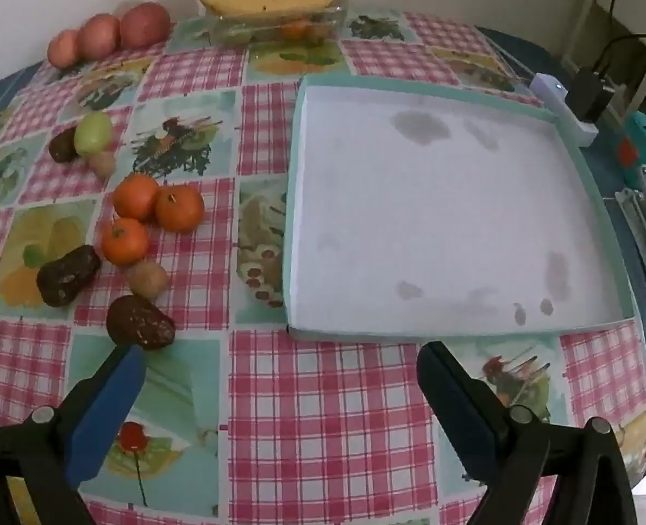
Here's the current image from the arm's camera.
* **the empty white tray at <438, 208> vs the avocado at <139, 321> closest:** The avocado
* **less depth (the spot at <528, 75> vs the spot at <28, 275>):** The spot at <28, 275>
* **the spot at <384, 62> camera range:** 34.5 cm
